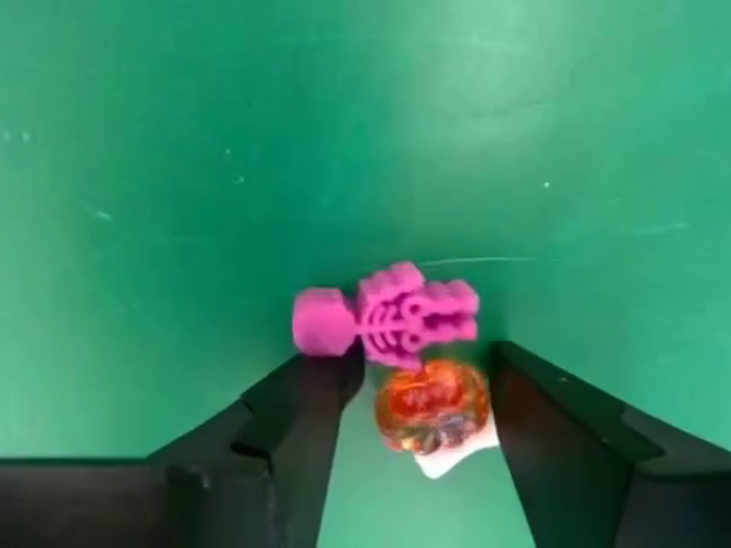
the small glossy orange pumpkin trinket seen at (433, 404) depth from viewpoint: 9.3 centimetres.
farther item, pixel (593, 413) vs pixel (471, 378): Pixel (471, 378).
distance camera to the pink plastic skeleton trinket seen at (389, 317): 8.3 centimetres.
the small glossy orange pumpkin trinket seen at (433, 404) / the pink plastic skeleton trinket seen at (389, 317) distance: 2.2 centimetres.
straight-line distance pixel (166, 174) to pixel (145, 245): 1.2 centimetres.
